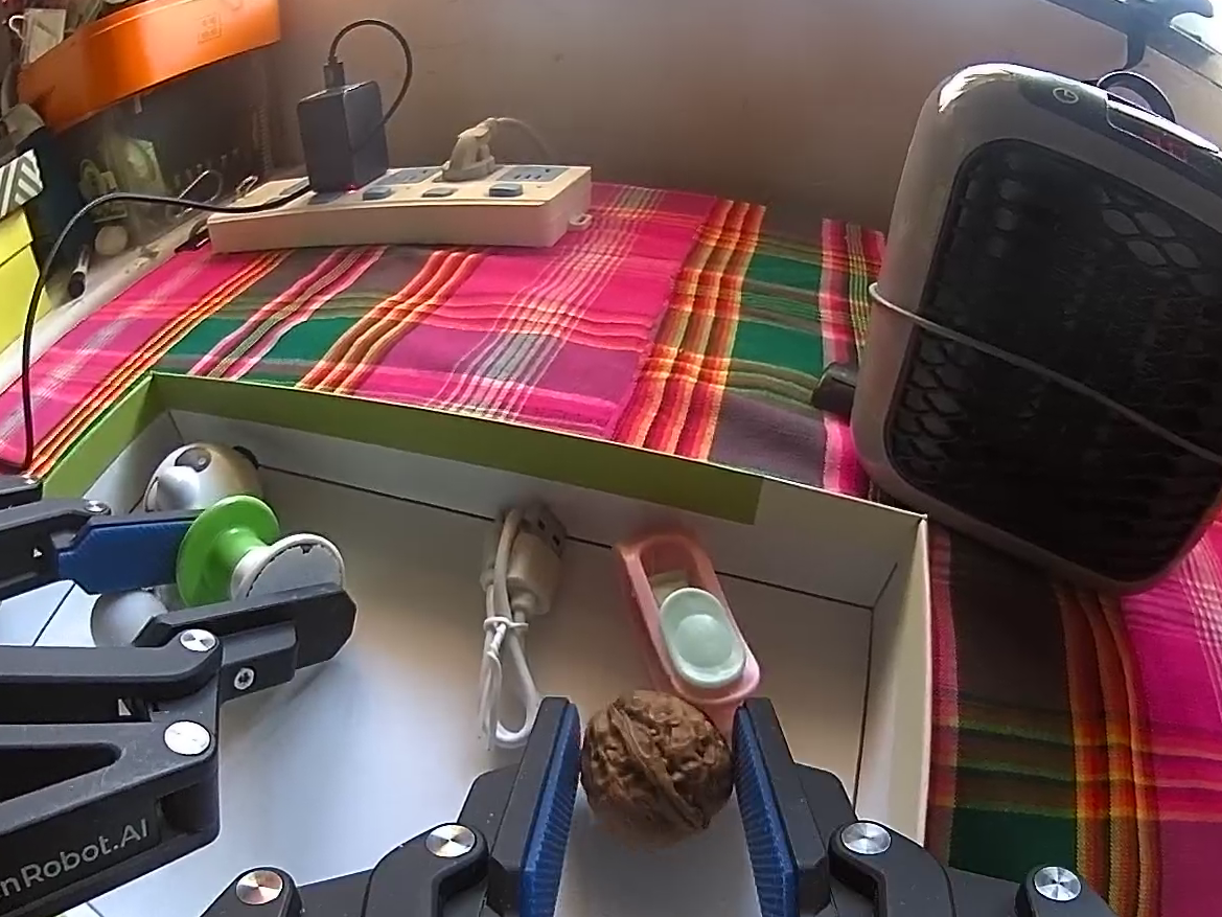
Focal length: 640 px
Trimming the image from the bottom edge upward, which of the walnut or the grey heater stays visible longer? the grey heater
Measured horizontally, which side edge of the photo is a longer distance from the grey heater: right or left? left
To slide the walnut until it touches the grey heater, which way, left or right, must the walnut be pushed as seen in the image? right
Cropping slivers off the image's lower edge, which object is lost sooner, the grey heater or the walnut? the walnut
